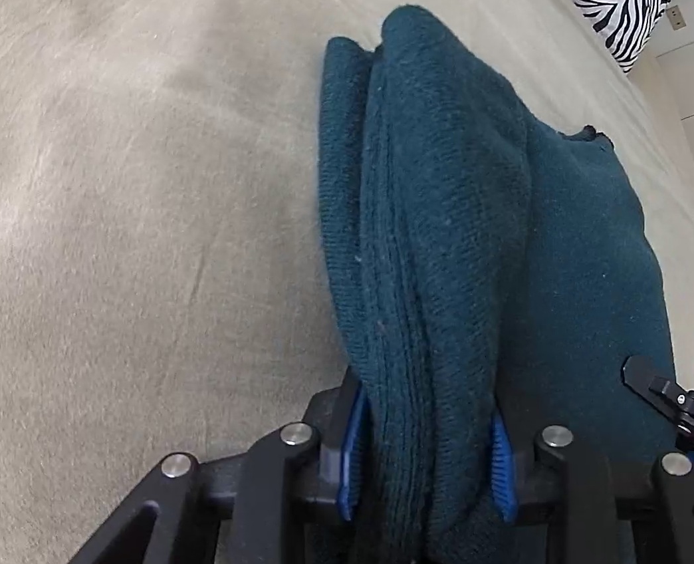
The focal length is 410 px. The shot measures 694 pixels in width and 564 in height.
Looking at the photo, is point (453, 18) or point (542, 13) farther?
point (542, 13)

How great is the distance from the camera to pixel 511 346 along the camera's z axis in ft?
0.408

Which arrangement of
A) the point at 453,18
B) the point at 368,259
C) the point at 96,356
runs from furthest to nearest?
the point at 453,18 > the point at 368,259 > the point at 96,356

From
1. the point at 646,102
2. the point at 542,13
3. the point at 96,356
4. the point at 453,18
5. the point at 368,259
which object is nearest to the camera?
the point at 96,356

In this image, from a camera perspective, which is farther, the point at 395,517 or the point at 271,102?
the point at 271,102

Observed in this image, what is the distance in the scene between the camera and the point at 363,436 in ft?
0.284

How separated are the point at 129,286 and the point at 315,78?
0.283ft

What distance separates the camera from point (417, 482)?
3.34 inches

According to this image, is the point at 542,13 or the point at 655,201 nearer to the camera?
the point at 542,13

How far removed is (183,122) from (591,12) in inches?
26.38

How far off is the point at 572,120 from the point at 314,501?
29.9 cm

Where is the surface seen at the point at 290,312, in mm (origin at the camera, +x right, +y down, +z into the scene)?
(-14, 8, 103)

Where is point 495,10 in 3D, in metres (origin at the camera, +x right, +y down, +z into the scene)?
(0.095, -0.186, 0.221)

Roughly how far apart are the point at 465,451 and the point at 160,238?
83 millimetres

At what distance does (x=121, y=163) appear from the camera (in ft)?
0.269

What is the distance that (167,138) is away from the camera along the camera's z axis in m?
0.089

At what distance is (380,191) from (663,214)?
1.683 ft

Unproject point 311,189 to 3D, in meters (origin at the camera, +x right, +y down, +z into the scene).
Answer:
(-0.010, -0.026, 0.113)

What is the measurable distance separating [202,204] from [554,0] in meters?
0.482

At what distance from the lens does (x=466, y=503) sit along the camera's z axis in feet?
0.279

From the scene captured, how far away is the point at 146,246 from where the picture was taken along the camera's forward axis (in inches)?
3.29

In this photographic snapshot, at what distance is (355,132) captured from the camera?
0.109 meters

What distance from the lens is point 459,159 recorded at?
0.090m
